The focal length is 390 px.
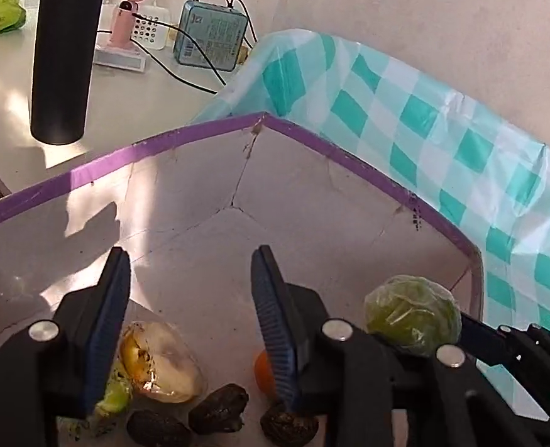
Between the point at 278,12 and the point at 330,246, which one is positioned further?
the point at 278,12

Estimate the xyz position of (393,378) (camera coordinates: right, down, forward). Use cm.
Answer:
(2.7, 3.4, 7.7)

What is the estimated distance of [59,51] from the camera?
30.9cm

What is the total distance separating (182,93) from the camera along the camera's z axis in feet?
1.922

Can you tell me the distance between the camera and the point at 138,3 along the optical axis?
24.34 inches

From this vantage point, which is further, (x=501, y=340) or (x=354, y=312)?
(x=354, y=312)

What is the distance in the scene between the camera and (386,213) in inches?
13.74

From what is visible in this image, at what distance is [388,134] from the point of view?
56.1 centimetres

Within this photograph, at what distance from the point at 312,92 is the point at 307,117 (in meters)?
0.031

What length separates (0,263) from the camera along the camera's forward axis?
0.630ft

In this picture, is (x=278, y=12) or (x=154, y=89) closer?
(x=154, y=89)

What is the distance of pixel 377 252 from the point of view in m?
0.365

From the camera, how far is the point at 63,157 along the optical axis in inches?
14.43

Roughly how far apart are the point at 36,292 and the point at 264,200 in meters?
0.241

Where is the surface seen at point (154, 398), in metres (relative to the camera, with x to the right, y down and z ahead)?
(-0.067, 0.110, 0.212)

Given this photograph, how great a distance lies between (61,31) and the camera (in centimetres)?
29.7

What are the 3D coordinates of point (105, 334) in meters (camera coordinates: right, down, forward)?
(-0.038, 0.027, 0.082)

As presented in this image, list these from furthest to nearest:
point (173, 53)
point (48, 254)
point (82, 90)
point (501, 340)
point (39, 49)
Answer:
point (173, 53) → point (82, 90) → point (39, 49) → point (48, 254) → point (501, 340)

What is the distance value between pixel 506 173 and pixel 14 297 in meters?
0.684

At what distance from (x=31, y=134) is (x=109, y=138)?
3.80 inches

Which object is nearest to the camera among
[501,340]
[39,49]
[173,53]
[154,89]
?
[501,340]

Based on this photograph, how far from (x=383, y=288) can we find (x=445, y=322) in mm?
37

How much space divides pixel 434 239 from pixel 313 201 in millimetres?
123
